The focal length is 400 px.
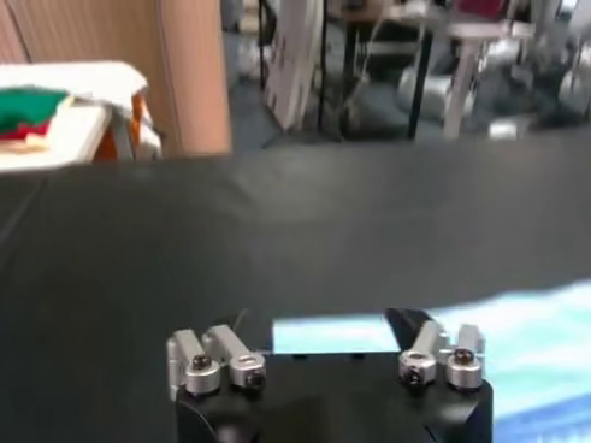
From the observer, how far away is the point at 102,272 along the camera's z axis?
1.221ft

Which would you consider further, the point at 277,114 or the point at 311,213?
the point at 277,114

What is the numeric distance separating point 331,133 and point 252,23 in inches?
131.49

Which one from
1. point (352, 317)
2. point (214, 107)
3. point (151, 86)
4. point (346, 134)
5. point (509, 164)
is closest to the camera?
point (352, 317)

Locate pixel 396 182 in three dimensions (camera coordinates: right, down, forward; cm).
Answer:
(13.3, -5.1, 51.5)

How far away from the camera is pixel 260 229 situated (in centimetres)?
43.1

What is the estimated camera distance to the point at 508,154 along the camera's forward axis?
0.588 meters

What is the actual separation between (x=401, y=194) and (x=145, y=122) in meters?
0.855

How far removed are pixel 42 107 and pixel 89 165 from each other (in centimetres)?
20.1

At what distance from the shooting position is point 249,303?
34.4 cm

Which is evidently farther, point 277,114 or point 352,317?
point 277,114

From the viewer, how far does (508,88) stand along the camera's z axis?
3332 millimetres

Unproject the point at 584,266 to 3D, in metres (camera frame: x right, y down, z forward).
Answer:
(0.291, 0.045, 0.386)

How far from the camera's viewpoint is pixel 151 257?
392 mm

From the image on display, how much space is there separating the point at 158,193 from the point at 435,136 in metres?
2.506

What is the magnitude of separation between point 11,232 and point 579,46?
179.0cm

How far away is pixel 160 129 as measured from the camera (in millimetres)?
1842

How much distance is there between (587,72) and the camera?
1439 mm

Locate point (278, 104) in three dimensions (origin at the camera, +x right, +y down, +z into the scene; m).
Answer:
(-0.119, -0.841, 2.841)

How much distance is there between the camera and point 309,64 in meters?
2.376

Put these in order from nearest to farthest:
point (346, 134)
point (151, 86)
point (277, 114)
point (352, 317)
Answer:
point (352, 317) → point (151, 86) → point (346, 134) → point (277, 114)

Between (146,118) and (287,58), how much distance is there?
1.746 meters

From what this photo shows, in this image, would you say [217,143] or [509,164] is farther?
[217,143]
